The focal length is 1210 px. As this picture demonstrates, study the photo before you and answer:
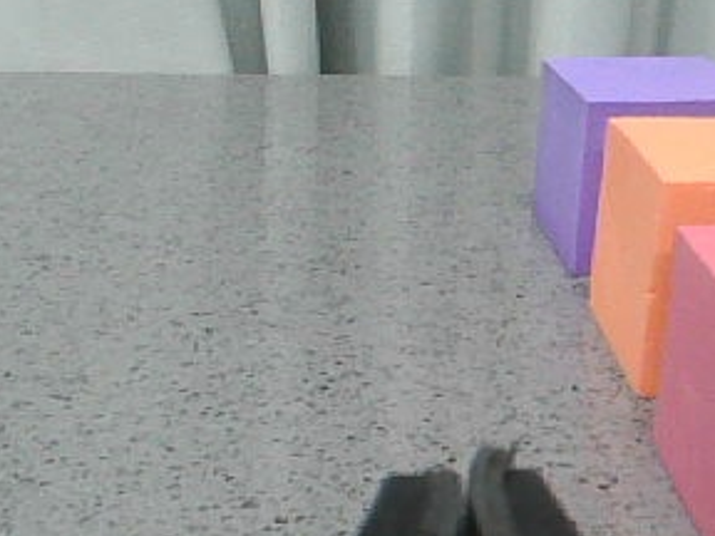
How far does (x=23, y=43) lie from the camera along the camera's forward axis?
0.625 meters

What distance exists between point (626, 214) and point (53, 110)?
0.322 metres

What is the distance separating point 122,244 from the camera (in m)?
0.420

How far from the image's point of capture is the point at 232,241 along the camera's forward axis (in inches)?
16.53

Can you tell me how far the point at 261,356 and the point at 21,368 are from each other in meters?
0.064

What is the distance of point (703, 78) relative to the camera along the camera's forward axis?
0.403m

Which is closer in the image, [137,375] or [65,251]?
[137,375]

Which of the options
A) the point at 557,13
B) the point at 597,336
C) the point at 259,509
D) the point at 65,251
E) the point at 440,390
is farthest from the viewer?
the point at 557,13

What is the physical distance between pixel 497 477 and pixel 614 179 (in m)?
0.240

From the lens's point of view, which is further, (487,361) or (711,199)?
(487,361)

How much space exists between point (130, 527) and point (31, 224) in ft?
0.639

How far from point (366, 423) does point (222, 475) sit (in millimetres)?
40

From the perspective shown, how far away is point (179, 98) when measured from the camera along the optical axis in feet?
1.930

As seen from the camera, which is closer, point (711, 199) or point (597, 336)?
point (711, 199)

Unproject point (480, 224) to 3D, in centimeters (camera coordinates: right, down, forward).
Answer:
(4.5, -1.6, 43.9)

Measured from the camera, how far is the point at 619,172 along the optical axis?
0.336 m

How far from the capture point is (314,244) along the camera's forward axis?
42.0 cm

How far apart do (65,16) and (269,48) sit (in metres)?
0.100

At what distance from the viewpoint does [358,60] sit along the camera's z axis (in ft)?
2.145

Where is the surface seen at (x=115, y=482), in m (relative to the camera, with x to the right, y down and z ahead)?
(-0.055, 0.049, 0.284)

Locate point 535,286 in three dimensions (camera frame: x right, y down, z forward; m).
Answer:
(0.057, 0.006, 0.387)

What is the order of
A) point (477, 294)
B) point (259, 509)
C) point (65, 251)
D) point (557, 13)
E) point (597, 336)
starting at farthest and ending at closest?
point (557, 13) → point (65, 251) → point (477, 294) → point (597, 336) → point (259, 509)

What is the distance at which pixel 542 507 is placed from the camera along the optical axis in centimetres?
10.8
